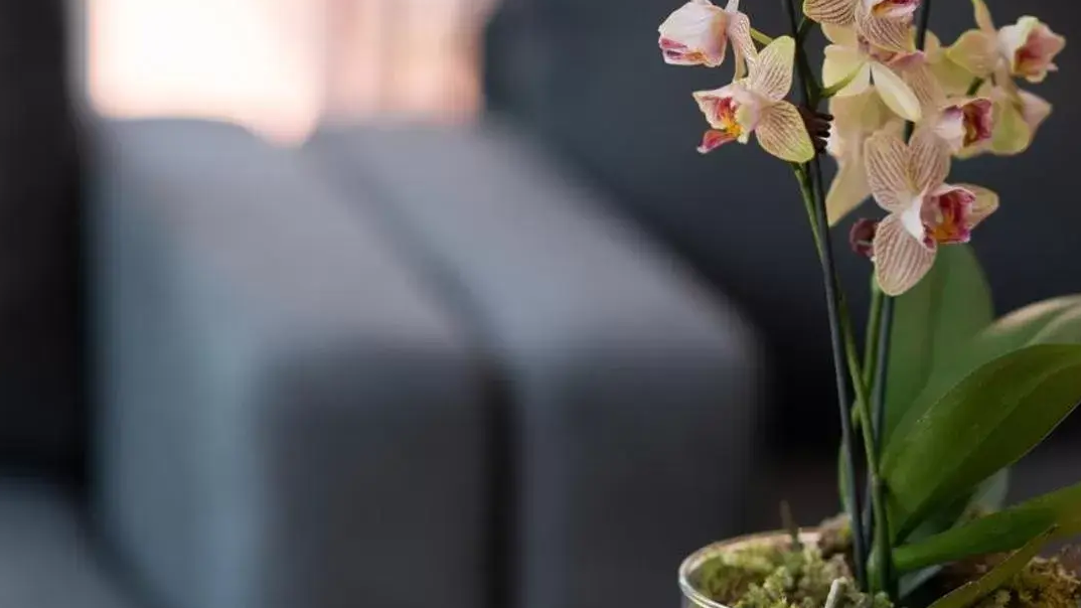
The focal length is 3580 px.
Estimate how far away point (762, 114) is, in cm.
115.0
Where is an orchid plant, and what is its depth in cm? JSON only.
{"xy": [919, 240], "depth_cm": 116.2}
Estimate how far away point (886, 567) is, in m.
1.22
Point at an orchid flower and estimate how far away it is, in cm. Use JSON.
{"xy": [917, 205], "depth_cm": 116.1}
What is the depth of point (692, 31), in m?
1.16
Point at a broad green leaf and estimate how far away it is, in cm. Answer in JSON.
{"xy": [1059, 513], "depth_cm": 120.6}
